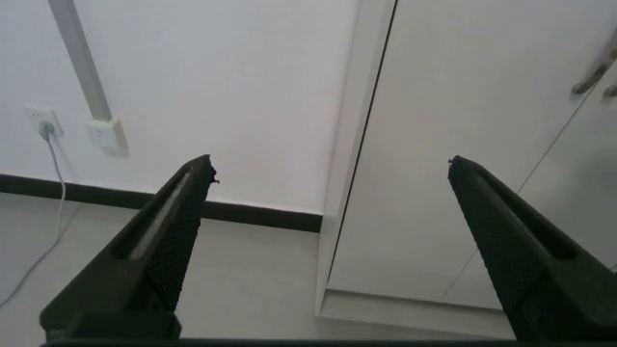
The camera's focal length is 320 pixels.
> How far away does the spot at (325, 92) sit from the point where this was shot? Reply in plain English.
27.7 inches from the camera.
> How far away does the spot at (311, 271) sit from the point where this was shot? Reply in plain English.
34.4 inches from the camera.
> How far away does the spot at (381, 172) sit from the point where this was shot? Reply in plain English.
18.7 inches from the camera.
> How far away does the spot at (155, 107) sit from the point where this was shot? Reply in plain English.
29.9 inches from the camera.
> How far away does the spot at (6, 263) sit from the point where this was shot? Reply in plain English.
31.9 inches from the camera.
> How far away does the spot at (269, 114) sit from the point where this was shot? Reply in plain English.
29.6 inches from the camera.
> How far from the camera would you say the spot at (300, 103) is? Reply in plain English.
I'd say 28.6 inches.
